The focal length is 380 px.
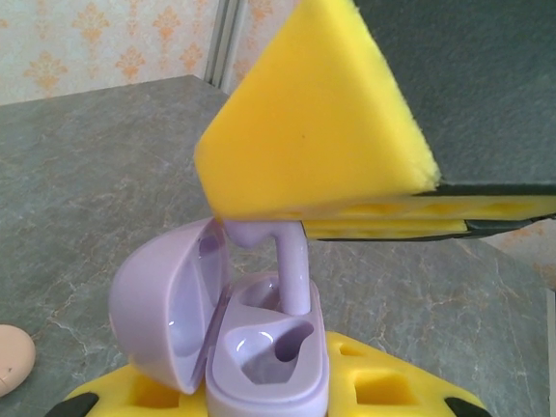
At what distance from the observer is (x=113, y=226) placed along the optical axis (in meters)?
0.377

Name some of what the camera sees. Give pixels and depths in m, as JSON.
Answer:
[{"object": "charging case", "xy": [264, 376], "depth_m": 0.067}]

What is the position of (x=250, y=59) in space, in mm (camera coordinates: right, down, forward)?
(-55, -296, 753)

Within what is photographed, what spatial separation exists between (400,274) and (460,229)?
1.266 ft

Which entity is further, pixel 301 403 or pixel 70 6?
pixel 70 6

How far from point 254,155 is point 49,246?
0.340 m

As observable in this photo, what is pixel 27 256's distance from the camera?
319 mm

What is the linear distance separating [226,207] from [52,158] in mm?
442

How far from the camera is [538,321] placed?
469mm

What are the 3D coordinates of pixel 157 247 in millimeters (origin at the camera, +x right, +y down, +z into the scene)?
(-22, 7, 68)

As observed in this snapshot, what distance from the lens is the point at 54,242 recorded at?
33.8 centimetres

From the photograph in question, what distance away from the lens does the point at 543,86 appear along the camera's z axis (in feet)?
0.180

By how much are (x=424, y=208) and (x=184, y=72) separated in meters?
0.756

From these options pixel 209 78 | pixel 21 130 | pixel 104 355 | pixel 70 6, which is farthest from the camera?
pixel 209 78

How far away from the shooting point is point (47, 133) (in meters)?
0.462

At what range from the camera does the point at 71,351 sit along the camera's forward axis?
0.882 ft

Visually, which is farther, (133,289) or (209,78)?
(209,78)

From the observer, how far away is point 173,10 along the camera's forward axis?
0.636 meters
